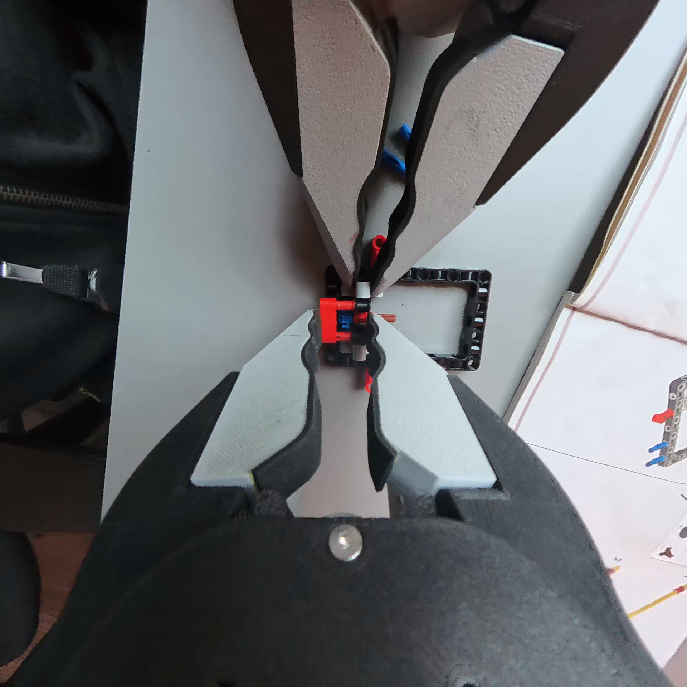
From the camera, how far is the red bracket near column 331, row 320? Roughly 146 mm.
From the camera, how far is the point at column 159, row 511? Roughly 57 mm.
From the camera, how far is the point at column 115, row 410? Roughly 194 mm.
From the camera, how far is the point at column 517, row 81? Roughly 72 mm.
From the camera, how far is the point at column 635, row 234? Roughly 139 mm.
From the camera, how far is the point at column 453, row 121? Roughly 80 mm.
